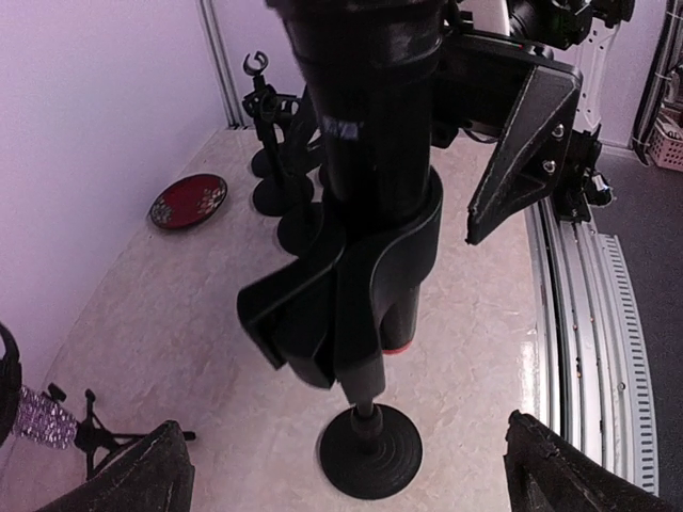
If I'm looking through this camera, how far away is the point at x=426, y=442?
A. 83 centimeters
B. 25 centimeters
C. 56 centimeters
D. 37 centimeters
Answer:
D
Is the point at x=50, y=272 or is the point at x=95, y=194 the farther one from the camera?
A. the point at x=95, y=194
B. the point at x=50, y=272
Answer:
A
Which lies at the greater depth: the point at x=249, y=78 or the point at x=235, y=275?
A. the point at x=249, y=78
B. the point at x=235, y=275
Answer:
A
How much is the distance from the point at x=95, y=194 to the point at x=235, y=275?
A. 29 centimeters
B. 15 centimeters
C. 8 centimeters
D. 4 centimeters
Answer:
A
depth from camera for the point at x=305, y=201
A. 17 centimeters
B. 9 centimeters
C. 61 centimeters
D. 33 centimeters
Answer:
C
Distance from the point at x=63, y=161 to the point at x=426, y=442?
A. 32 centimeters
B. 23 centimeters
C. 64 centimeters
D. 45 centimeters
Answer:
C
Checking: how far is the point at x=63, y=161 from my camera right now?
A. 22 centimeters
B. 216 centimeters
C. 47 centimeters
D. 100 centimeters
Answer:
C
